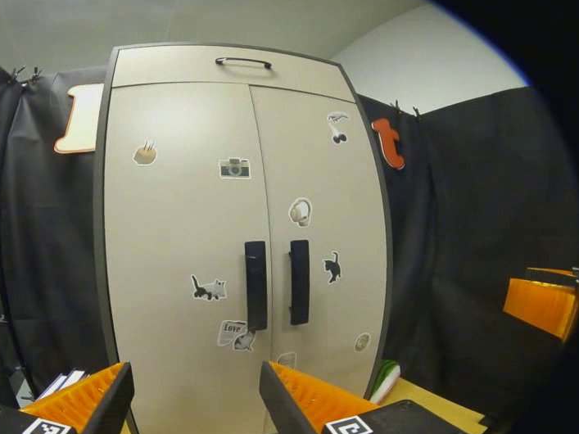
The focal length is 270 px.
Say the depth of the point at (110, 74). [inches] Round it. 14 in
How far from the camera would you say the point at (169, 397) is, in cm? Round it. 30 cm
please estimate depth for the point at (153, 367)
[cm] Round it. 29 cm
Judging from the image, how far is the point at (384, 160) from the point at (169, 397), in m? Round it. 1.12 m
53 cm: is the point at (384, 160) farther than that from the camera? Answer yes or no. yes
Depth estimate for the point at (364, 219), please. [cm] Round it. 49 cm
